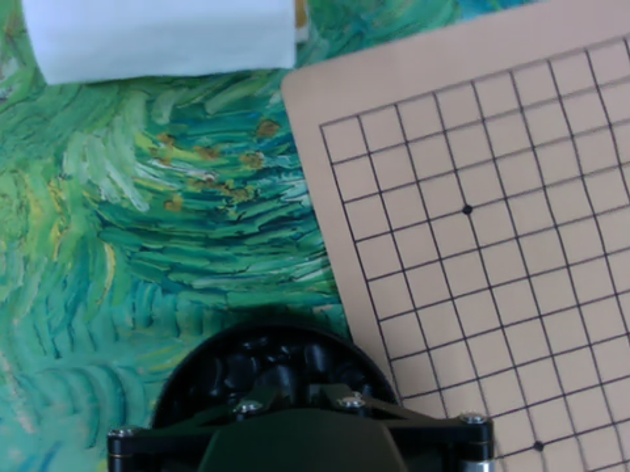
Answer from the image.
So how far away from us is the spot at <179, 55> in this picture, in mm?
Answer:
That's 312 millimetres.
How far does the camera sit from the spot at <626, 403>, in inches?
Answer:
It's 13.5 inches away.
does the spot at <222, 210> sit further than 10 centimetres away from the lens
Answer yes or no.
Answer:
yes
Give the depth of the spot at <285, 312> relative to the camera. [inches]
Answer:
The depth is 13.4 inches.
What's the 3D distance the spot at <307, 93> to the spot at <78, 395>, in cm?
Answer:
Best guess: 22.0 centimetres.
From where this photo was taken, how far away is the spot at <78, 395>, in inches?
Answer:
The spot at <78, 395> sits about 13.4 inches away.
